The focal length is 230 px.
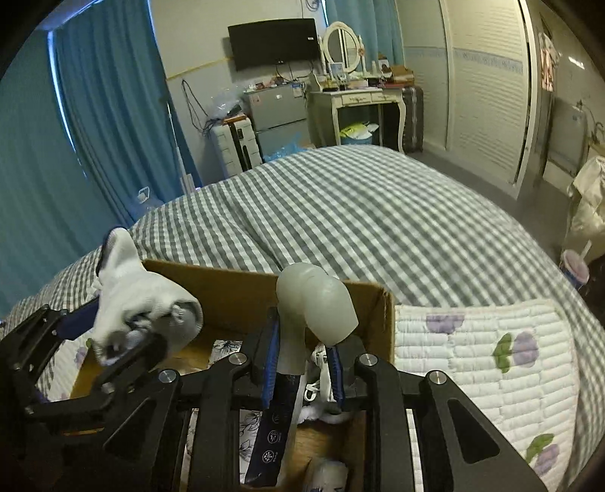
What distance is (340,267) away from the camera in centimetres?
28.7

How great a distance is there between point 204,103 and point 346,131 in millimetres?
1183

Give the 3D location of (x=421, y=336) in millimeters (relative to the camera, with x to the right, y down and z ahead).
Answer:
(124, 86, 210)

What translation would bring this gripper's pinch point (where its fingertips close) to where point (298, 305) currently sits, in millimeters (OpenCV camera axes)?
(-3, -13, -26)

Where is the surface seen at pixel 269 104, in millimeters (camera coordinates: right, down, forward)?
(-226, -1033, 1369)

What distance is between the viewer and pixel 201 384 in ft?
0.225

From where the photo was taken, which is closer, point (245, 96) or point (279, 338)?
point (279, 338)

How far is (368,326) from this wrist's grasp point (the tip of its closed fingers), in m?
0.066

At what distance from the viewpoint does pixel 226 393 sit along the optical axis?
0.206 ft

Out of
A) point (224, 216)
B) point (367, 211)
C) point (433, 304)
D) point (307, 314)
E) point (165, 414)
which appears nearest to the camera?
point (165, 414)

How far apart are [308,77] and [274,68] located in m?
0.313

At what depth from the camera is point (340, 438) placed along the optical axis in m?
0.155

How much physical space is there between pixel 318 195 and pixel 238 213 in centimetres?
14.1

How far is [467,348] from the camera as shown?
183mm

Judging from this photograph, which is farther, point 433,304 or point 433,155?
point 433,155

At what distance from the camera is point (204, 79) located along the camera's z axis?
133.4 centimetres

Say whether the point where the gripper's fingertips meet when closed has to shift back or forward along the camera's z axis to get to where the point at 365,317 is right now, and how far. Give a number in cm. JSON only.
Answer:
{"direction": "forward", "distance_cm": 3.7}

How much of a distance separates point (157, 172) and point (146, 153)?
0.209m

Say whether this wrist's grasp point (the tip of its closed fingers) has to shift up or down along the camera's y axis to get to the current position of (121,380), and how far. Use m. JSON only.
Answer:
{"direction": "down", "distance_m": 0.026}

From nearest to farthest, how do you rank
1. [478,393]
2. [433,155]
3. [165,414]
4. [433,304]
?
[165,414] < [478,393] < [433,304] < [433,155]

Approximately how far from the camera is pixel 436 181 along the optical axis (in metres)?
0.363

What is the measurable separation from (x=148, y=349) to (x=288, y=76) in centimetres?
210.6

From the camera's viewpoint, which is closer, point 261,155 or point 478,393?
point 478,393

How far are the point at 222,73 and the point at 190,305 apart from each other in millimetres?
1977

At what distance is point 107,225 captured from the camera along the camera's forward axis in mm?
1476

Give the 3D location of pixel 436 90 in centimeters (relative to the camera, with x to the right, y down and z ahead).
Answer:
(129.6, -157.3, 154.7)

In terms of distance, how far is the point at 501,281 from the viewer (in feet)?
0.701
